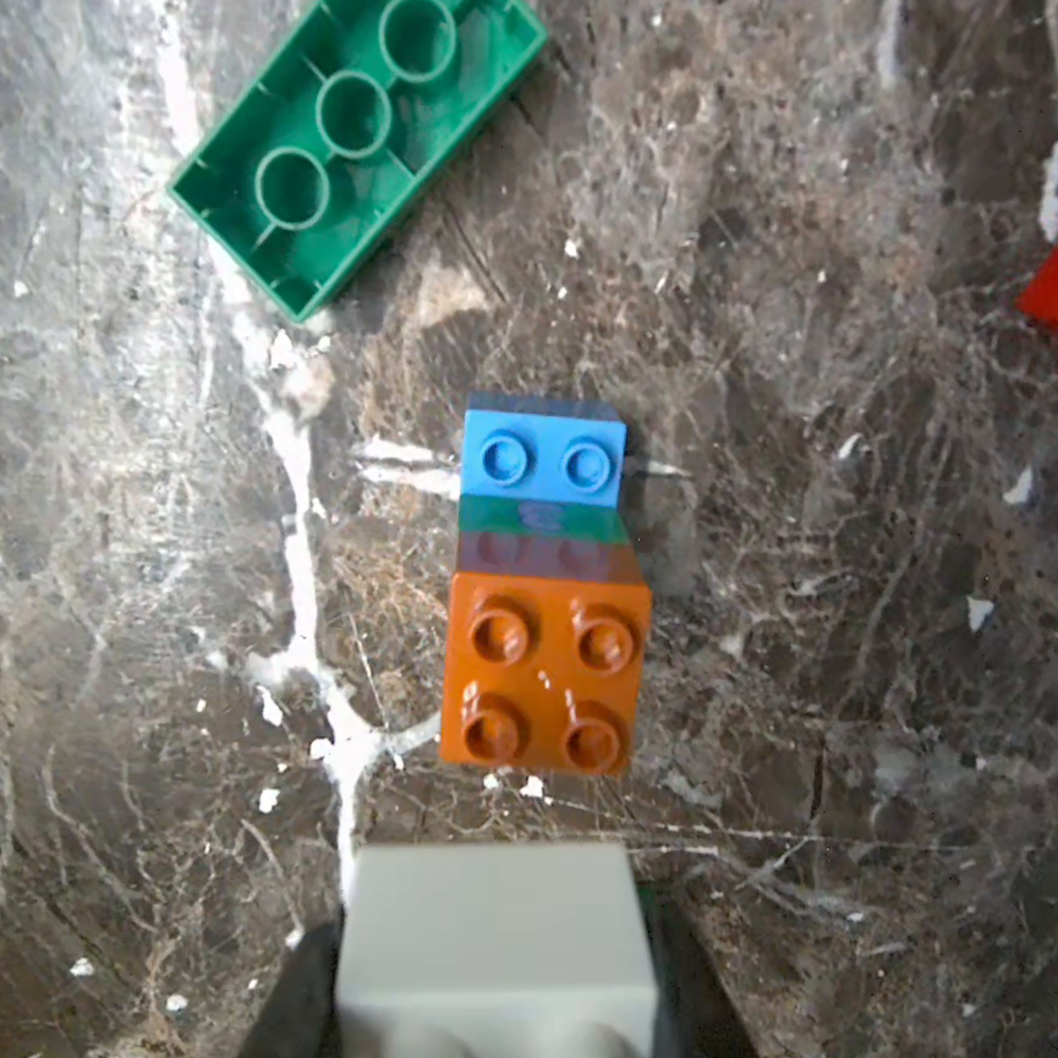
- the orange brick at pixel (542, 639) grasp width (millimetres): 30
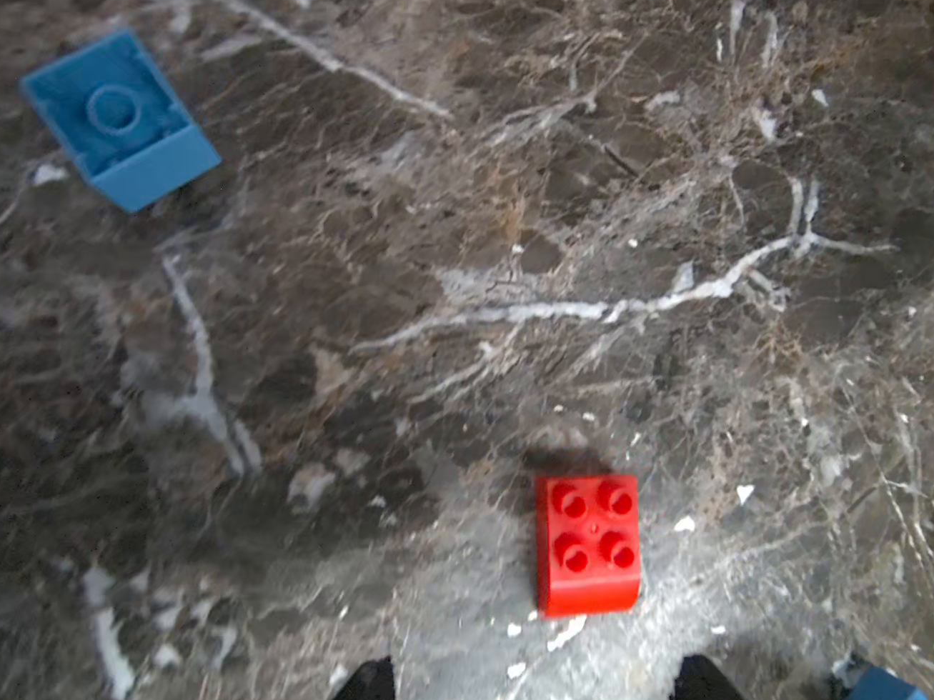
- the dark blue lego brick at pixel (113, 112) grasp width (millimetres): 32
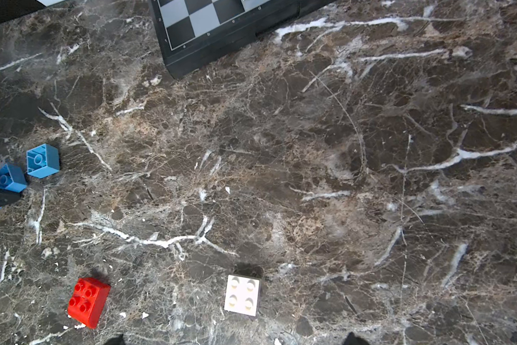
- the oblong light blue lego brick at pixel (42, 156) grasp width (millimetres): 43
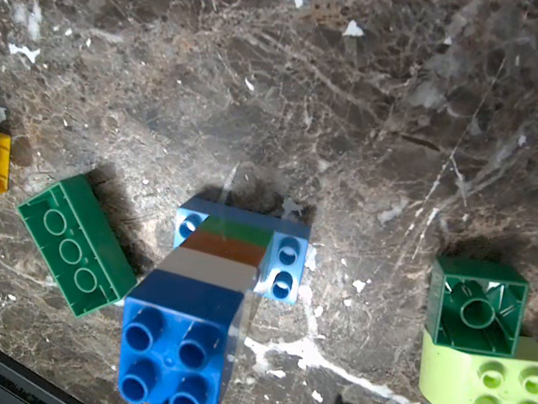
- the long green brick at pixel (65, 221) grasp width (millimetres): 38
